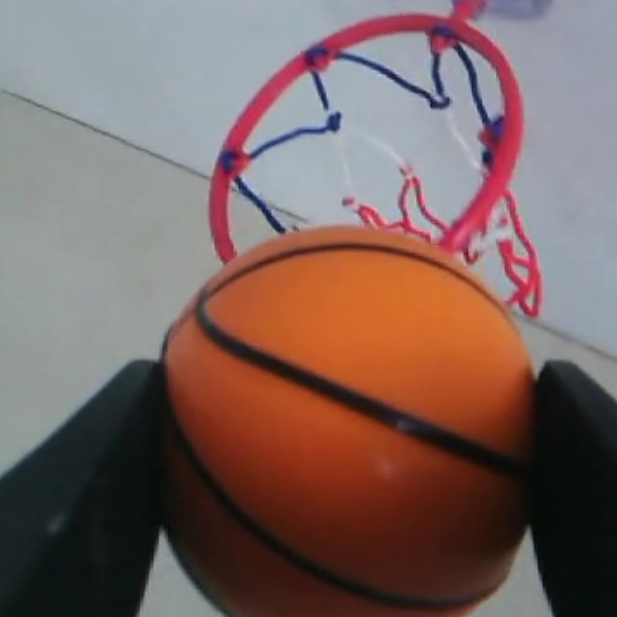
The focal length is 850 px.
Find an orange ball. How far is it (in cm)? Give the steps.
Position in the image: (349, 377)
Edge pixels: (170, 436), (531, 436)
Size in the image = 531 - 170 = 361 px
Real size: about 4.6 cm
Depth = focal length * real size / size in the image = 850 * 4.6 / 361 = 10.8 cm
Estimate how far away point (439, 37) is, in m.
0.257
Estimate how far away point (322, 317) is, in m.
0.105
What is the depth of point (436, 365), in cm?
10.3
